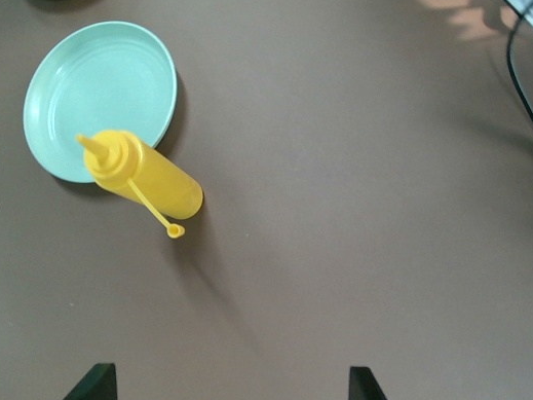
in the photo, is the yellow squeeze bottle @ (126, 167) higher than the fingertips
Yes.
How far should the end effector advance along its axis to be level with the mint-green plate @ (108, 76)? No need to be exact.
About 34 cm along the axis.
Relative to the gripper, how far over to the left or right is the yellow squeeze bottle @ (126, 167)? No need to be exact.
Estimate: 9 cm to the left.
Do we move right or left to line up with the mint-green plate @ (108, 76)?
Going by the photo, left.
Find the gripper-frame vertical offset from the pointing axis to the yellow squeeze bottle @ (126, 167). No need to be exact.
It's 9 cm up in the gripper's frame.
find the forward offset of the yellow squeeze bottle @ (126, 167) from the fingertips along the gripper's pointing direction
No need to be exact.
Close to 14 cm.
